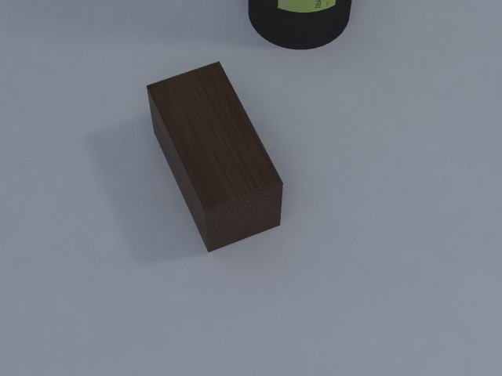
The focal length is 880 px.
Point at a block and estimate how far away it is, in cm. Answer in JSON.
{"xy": [215, 156], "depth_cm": 52.7}
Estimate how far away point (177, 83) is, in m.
0.55
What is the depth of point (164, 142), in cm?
56.9
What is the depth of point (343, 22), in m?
0.64
